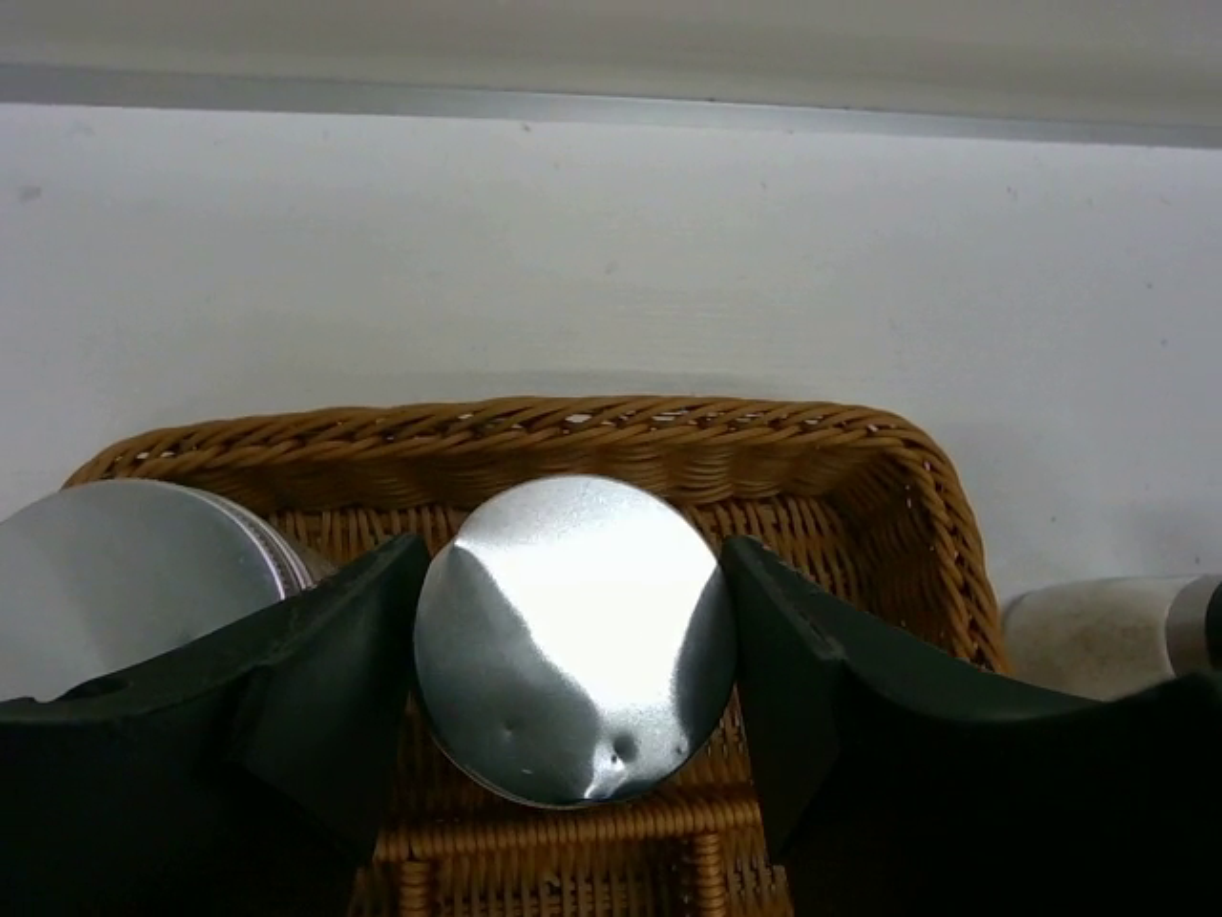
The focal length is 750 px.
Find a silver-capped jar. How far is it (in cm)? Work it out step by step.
Location: (575, 625)
Edge pixels: (574, 476), (574, 805)
Span in the image = 805 - 476 = 329 px
Real span ≈ 5.7 cm
Distance from the camera = focal length * real span / span in the image = 750 * 5.7 / 329 = 13.0 cm
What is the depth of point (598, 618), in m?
0.131
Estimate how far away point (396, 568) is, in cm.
13.0
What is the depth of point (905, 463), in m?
0.256
